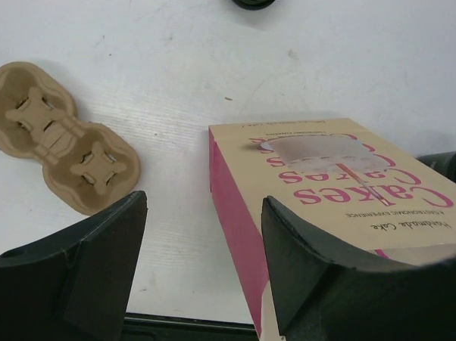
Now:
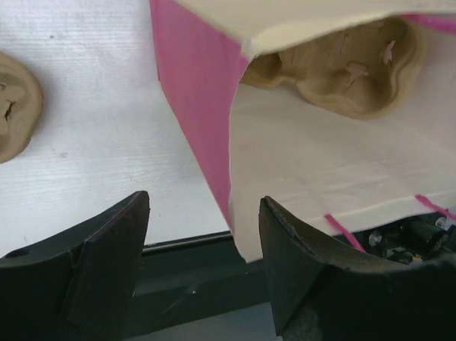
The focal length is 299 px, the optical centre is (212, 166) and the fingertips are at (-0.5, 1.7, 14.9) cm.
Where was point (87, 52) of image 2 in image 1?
[176, 149]
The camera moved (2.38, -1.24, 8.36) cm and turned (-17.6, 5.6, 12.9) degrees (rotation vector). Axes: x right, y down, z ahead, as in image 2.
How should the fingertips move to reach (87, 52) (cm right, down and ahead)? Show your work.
Same point in image 1: (176, 149)
Lens distortion: small
Without the rotation = (176, 149) rotated by (17.6, -5.6, -12.9) degrees = (129, 65)
Parallax in x = 129 − 87 = 42 px
Pixels from centre = 129 − 212 = -83 px
Depth = (focal length × move right − pixels from centre × move ahead) / parallax = (299 × 2.38 − (-83) × 8.36) / 42 = (711.62 − (-693.88)) / 42 = 1405.5 / 42 = 33.5 cm
Right of the camera ≈ -14.2 cm
Down from the camera ≈ -12.9 cm
Offset = (right, down, depth) − fingertips = (-14.2, -12.9, 33.5) − (-0.5, 1.7, 14.9) = (-13.7, -14.6, 18.6) cm
Between the fingers? no
